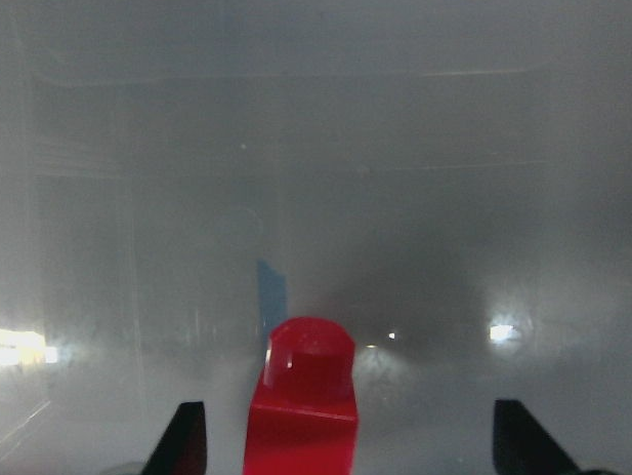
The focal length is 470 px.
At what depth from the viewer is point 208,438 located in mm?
174

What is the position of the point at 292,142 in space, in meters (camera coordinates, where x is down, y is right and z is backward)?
(-0.032, -0.008, -0.159)

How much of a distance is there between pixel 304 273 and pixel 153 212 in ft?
0.184

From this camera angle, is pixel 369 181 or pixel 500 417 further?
pixel 369 181

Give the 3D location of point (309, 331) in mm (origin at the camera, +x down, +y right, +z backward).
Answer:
(29, -2, -148)

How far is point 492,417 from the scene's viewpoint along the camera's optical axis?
171 mm

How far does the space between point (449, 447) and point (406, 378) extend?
31 mm

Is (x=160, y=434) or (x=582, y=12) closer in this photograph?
(x=582, y=12)

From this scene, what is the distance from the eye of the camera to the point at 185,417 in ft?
0.447

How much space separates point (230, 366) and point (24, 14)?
137 millimetres

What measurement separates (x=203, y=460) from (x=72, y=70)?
0.132 m

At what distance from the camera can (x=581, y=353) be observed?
16.7 cm

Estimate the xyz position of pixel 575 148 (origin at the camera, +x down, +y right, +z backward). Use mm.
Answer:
(-30, 86, -157)

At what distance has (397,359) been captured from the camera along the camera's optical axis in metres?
0.169

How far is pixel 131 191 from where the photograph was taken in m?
0.162

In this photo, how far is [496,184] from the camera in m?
0.159

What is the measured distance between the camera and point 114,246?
6.50 inches

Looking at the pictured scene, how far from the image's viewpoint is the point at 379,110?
157mm

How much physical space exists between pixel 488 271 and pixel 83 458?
0.163 meters

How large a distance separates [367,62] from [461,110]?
35 millimetres
